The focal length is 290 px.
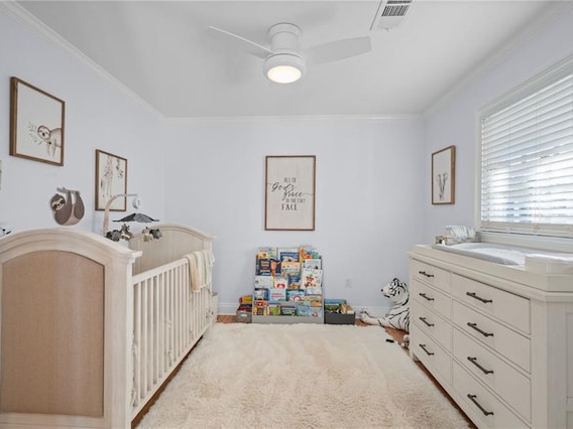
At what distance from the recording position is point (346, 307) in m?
3.26

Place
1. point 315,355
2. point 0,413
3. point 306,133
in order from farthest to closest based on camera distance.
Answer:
1. point 306,133
2. point 315,355
3. point 0,413

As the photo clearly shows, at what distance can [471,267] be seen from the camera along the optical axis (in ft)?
5.18

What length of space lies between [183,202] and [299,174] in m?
1.49

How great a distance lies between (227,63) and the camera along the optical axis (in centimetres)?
224

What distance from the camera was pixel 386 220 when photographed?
346 cm

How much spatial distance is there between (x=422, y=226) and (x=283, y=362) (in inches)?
88.8

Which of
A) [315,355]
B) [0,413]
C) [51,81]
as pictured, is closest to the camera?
[0,413]

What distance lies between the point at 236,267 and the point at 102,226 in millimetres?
1547

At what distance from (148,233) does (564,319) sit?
2.51m

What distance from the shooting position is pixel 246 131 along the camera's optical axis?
3.51m

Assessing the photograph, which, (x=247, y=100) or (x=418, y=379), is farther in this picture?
(x=247, y=100)

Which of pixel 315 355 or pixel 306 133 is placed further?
pixel 306 133

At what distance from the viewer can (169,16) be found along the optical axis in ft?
5.60

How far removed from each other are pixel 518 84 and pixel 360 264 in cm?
220

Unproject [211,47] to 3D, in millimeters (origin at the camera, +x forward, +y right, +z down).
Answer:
(2018, -534, -1181)

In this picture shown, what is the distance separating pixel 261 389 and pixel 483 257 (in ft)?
5.12

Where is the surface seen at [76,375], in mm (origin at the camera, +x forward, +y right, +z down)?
(1359, -1016, 776)

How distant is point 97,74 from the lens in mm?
2303

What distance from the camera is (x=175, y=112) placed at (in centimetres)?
334

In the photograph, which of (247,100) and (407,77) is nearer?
(407,77)

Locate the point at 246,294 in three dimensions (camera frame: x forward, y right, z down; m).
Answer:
(3.47, -0.49, 0.97)

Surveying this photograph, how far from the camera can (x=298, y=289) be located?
10.7 ft
